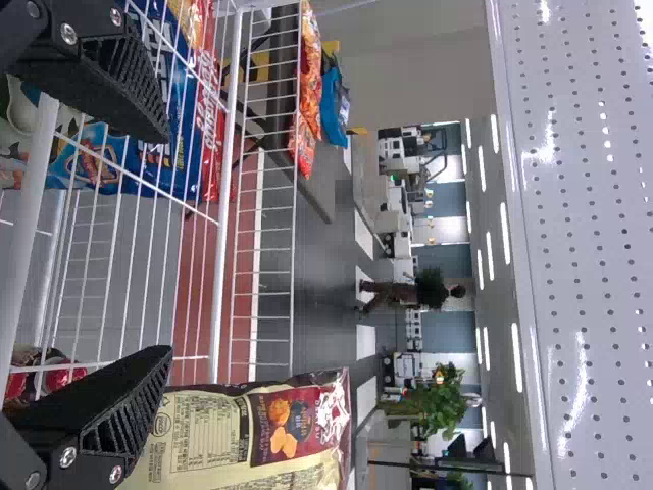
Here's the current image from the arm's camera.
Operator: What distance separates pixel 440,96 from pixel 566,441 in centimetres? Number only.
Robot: 214.7
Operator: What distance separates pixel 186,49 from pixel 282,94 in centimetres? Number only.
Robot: 80.9
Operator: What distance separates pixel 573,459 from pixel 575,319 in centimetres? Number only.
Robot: 12.8
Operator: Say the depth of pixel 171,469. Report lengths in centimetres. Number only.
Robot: 30.8
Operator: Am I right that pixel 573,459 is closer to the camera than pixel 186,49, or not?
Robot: yes
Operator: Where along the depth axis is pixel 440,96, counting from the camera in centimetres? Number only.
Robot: 222.9
